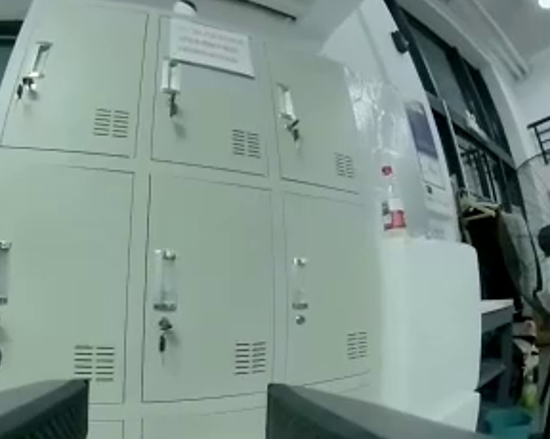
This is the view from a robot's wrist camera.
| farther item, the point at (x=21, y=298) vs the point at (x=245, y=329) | The point at (x=245, y=329) |
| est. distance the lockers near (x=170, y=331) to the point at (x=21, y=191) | 14 in |
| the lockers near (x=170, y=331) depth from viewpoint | 18 in |
